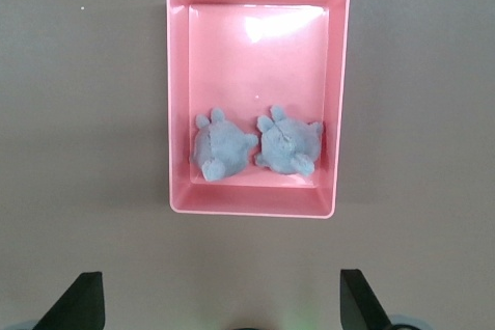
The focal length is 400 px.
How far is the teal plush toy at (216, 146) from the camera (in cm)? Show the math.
Real span ≈ 8.9 cm
Edge pixels: (198, 133), (244, 167)
Span in pixels = √((244 − 198)² + (167 − 133)²) = 57 px
Depth = focal length × real span / span in pixels = 400 × 8.9 / 57 = 62.5 cm
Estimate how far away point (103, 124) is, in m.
0.67
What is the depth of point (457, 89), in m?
0.63
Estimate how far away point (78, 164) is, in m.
0.69
